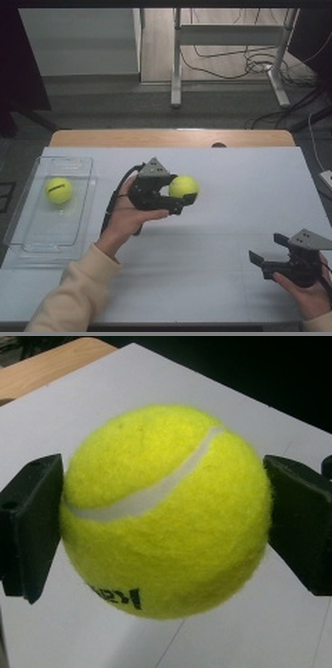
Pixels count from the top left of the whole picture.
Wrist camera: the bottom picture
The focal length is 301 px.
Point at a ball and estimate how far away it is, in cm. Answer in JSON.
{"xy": [166, 508], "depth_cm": 6.4}
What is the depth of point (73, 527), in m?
0.07
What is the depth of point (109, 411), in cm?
37.9
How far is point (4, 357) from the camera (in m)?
1.73
